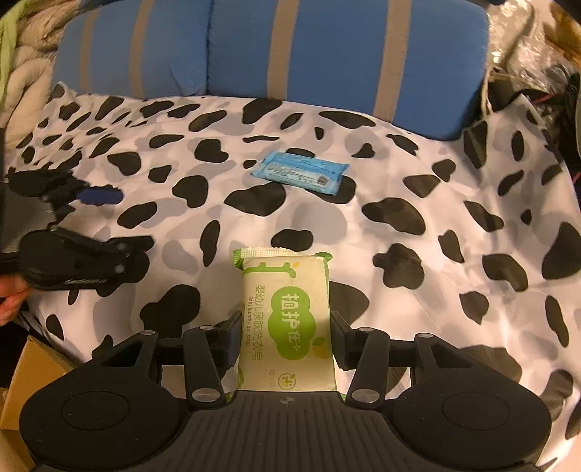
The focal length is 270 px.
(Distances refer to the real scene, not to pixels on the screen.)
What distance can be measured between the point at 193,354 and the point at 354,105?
53.1 cm

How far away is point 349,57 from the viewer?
1.326 ft

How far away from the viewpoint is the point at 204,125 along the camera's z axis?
1.568 feet

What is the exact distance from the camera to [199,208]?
350 millimetres

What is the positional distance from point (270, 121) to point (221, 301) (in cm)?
37.1

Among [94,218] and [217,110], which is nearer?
[94,218]

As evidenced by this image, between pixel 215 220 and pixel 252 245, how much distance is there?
67mm

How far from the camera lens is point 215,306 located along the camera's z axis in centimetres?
26.5

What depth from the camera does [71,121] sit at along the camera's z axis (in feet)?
1.78

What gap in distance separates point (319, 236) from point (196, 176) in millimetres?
217

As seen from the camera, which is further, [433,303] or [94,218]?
[94,218]

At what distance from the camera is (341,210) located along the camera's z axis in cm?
34.1

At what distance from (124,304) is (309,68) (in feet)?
1.66

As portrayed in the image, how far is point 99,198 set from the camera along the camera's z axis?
226mm

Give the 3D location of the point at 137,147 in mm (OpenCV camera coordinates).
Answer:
(-283, -200, 436)

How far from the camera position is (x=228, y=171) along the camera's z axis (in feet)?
1.31

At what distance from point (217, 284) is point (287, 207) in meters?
0.14

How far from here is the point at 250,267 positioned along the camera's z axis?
0.470ft

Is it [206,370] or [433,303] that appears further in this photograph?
[433,303]

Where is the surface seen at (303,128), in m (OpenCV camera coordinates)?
(0.031, -0.223, 0.456)

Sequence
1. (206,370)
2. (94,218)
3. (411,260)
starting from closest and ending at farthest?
(206,370) → (411,260) → (94,218)

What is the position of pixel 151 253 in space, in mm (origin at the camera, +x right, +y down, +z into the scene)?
(-166, 1, 307)

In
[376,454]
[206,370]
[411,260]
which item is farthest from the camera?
[411,260]
